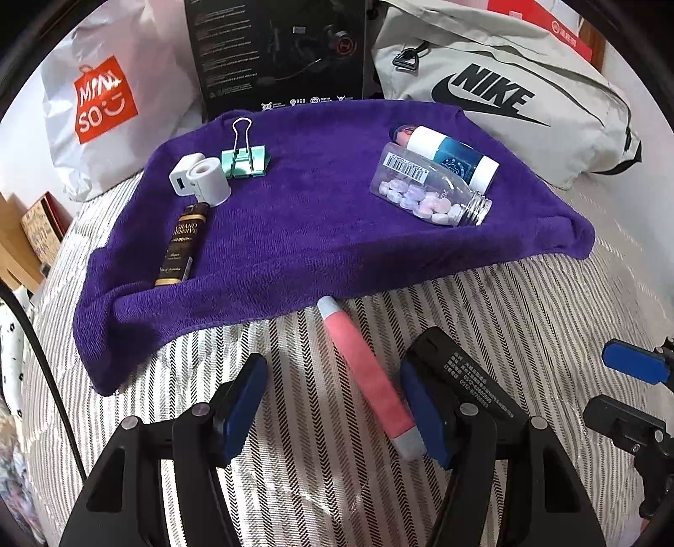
Input: Going by depth from the camera, is the dark tube near <181, 244> the nearer one relative to the green binder clip near <244, 160>? Format: JSON
Output: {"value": true}
Input: Work out how far the purple towel near <319, 235> is from the camera's viewpoint. Answer in inches. Format: JSON
Output: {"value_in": 6.3}
Input: Has the black flat bar near <468, 386> got more than 10in of space between it and the camera? Format: JSON
Output: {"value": false}
Input: For this image, determine the depth of the pink tube near <366, 378>. Answer in inches. Format: JSON
Output: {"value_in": 4.3}
Input: I want to know how far the dark tube near <181, 244> is from the white tape roll near <209, 180>. Answer in inches. Format: JSON
Output: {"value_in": 2.0}
Input: I want to know how far the white tape roll near <209, 180> is from the camera. Answer in inches. Format: JSON
Output: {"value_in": 6.3}
